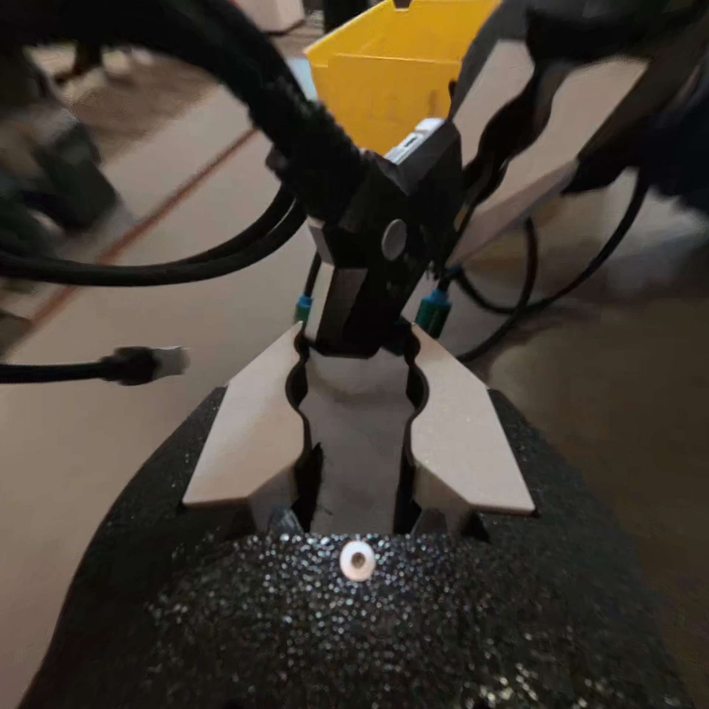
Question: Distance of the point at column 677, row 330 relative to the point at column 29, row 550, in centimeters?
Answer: approx 45.4 centimeters

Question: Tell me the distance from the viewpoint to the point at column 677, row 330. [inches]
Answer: Looks like 8.5 inches.

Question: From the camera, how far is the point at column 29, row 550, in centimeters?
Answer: Its depth is about 18.1 centimeters.

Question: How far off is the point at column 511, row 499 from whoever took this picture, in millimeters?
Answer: I'd say 63 millimeters.

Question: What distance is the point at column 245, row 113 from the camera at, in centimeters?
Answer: Maybe 49.3 centimeters.

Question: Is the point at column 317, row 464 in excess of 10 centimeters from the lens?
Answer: yes

